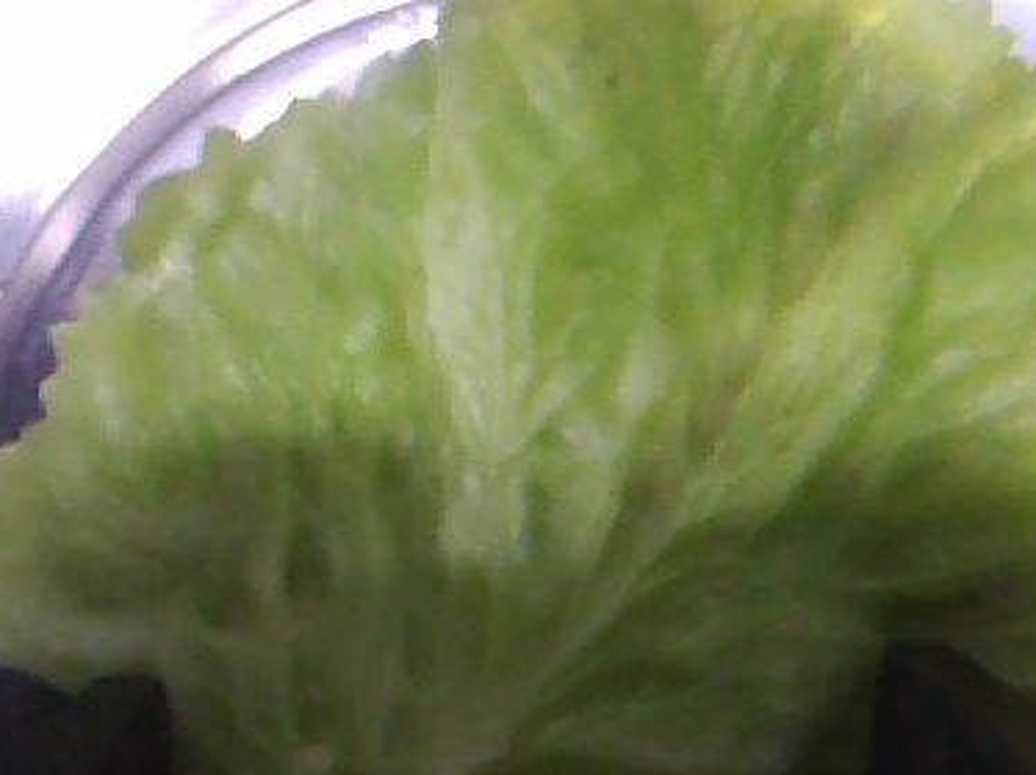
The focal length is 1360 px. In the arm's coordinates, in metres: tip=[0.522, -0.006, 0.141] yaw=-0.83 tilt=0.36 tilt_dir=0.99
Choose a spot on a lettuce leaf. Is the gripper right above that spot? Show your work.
Lettuce leaf: pixel (713, 327)
Where the gripper would land: (516, 745)
Gap right in the image: about 0.016 m
Gap up in the image: about 0.037 m
Image right, in the arm's axes = (cos(yaw), sin(yaw)) = (cos(-0.83), sin(-0.83)) = (0.675, -0.738)
Image up, in the arm's axes = (-sin(yaw), cos(yaw)) = (0.738, 0.675)
Move = gap right * image right + gap up * image up = 0.016 * (0.675, -0.738) + 0.037 * (0.738, 0.675) = (0.038, 0.013) m
Goal = tip + move = (0.522, -0.006) + (0.038, 0.013) = (0.560, 0.007) m
Length of the move = sqrt(0.038^2 + 0.013^2) = 0.040 m
Lined up (within 0.02 m)? 0.040 >= 0.02, so no
